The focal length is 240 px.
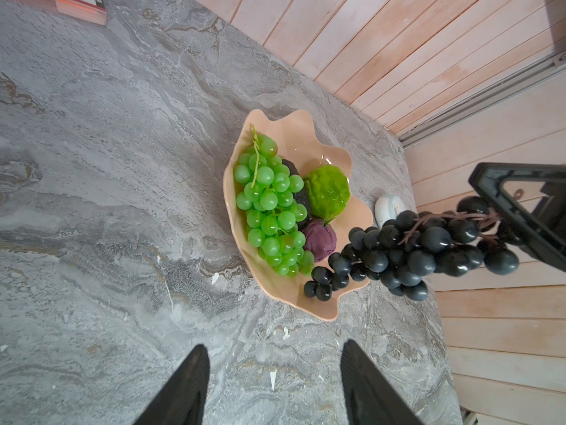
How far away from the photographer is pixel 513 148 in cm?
59.6

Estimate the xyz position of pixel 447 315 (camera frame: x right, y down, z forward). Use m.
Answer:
(0.451, 0.266, 0.663)

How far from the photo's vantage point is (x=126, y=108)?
0.801ft

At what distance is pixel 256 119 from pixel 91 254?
20.2 cm

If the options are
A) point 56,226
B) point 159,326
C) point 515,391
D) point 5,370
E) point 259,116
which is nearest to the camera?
point 5,370

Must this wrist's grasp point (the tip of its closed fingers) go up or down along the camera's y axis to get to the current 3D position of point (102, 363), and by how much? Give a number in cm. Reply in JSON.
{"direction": "down", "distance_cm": 6.0}

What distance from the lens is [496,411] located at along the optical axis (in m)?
0.58

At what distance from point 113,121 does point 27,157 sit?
0.243 ft

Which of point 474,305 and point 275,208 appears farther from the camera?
point 474,305

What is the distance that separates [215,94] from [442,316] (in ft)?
2.51

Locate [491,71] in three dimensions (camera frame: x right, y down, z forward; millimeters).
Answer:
(482, -305, 574)

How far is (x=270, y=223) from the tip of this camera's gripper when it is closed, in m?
0.15

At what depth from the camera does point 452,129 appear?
69.0 centimetres

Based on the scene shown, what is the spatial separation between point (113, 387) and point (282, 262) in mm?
173

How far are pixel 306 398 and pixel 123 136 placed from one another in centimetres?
35.0

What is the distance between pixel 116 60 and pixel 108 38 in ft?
0.08

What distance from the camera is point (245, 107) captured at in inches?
13.89

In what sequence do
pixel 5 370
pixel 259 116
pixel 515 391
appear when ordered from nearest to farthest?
pixel 5 370
pixel 259 116
pixel 515 391

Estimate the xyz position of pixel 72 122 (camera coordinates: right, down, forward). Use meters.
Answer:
(-0.191, -0.076, 0.211)

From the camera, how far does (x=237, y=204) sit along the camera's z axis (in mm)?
246

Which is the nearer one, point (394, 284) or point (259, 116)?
point (394, 284)

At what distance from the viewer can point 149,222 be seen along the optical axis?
23.1cm

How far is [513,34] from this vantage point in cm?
49.2

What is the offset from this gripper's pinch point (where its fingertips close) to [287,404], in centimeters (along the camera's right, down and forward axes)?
(0.8, 15.8, 18.1)

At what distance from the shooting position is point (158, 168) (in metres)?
0.25

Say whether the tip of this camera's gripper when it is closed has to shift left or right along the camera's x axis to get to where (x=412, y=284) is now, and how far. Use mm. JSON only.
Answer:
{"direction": "right", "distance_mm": 109}
